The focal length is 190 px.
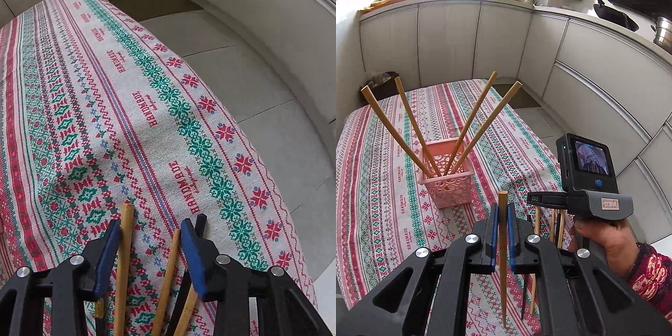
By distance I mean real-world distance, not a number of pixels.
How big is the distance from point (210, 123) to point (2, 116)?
0.232 metres

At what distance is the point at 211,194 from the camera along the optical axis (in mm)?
130

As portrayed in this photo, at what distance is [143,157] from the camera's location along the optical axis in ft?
0.444

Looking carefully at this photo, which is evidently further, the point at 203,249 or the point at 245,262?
the point at 245,262

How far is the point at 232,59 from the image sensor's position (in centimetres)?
56.3

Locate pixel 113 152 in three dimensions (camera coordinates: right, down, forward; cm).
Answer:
(-4.0, -1.2, 13.3)

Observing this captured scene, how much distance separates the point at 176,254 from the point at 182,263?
0.034ft

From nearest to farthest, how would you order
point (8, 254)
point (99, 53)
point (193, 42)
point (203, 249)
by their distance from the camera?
point (203, 249), point (8, 254), point (99, 53), point (193, 42)

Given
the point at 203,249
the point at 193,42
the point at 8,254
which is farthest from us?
the point at 193,42

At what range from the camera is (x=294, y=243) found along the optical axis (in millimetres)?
121

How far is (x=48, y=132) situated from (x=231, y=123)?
16.1cm

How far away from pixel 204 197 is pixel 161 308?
88 millimetres

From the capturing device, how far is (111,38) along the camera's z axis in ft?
0.564

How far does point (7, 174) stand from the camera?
0.436 feet

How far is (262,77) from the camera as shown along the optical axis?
0.548 meters

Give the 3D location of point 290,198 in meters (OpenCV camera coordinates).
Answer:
(0.360, 0.082, 0.451)

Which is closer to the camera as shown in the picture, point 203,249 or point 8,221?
point 203,249

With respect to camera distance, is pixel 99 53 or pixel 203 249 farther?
pixel 99 53

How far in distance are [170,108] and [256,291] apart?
0.134 meters

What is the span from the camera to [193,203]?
129mm

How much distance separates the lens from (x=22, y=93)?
15.7 centimetres

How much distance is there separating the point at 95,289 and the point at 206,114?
13.9 cm

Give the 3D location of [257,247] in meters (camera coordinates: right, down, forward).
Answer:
(0.069, 0.058, 0.119)
